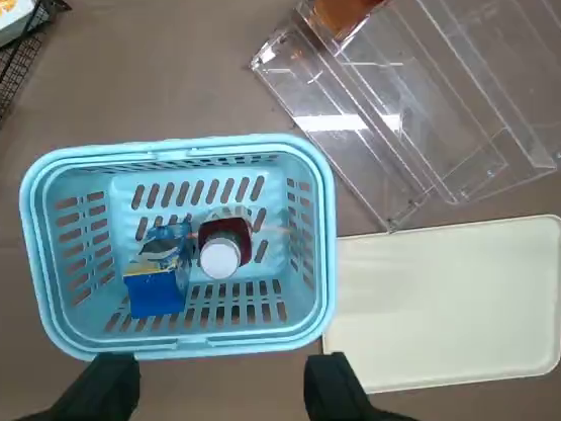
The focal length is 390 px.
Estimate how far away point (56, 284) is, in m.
0.427
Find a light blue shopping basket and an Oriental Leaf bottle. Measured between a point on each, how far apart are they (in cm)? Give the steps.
Light blue shopping basket: pixel (175, 155), depth ≈ 39.6 cm
Oriental Leaf bottle: pixel (220, 250), depth ≈ 38.1 cm
Gap across the image ≈ 10.7 cm
Depth gap = 39.6 − 38.1 = 1.5 cm
Distance = √(gap across the image² + depth gap²) = √(10.7² + 1.5²) = 10.8 cm
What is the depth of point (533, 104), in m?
0.549
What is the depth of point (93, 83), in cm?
54.0
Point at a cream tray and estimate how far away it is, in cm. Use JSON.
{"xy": [447, 296], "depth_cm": 60.5}
